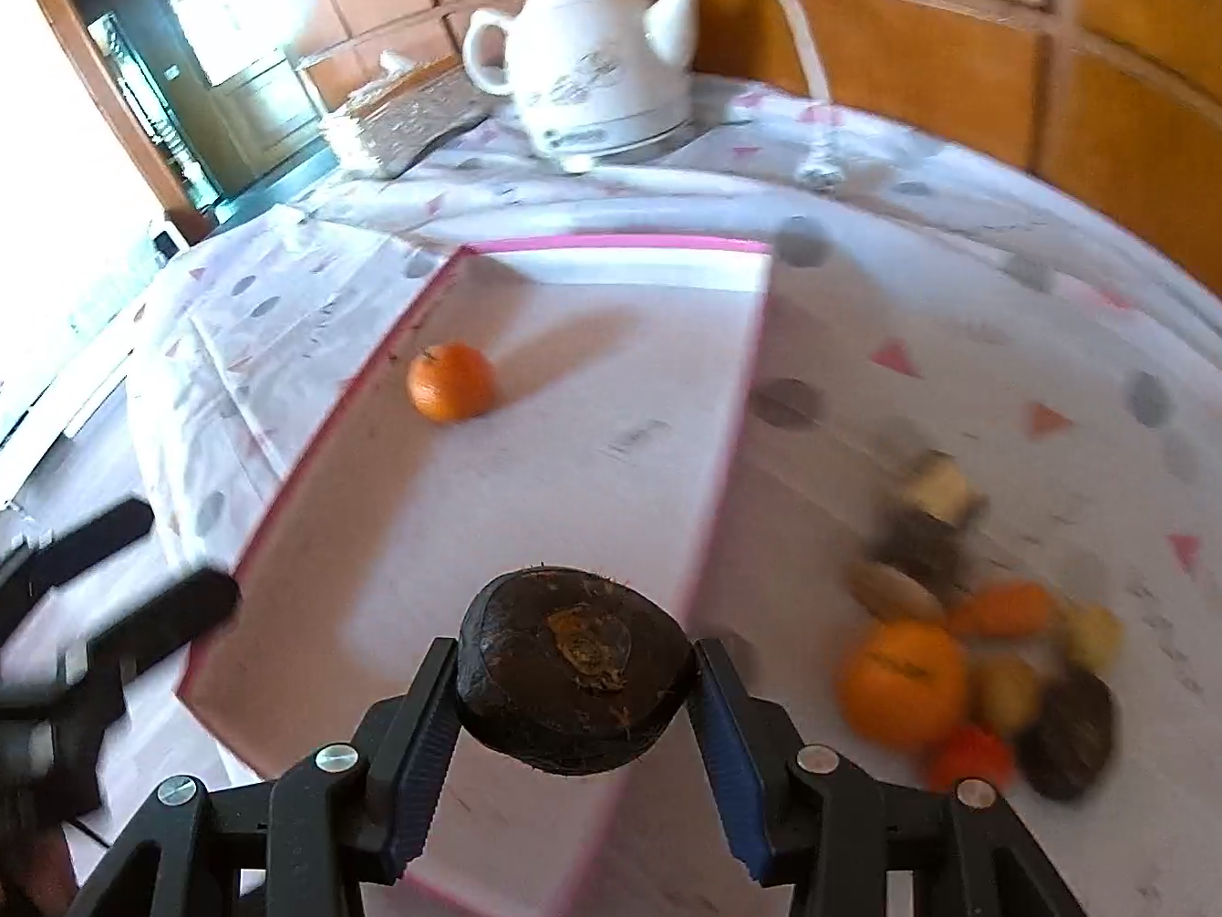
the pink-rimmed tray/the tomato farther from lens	the pink-rimmed tray
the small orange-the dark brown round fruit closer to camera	the dark brown round fruit
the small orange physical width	4.2 centimetres
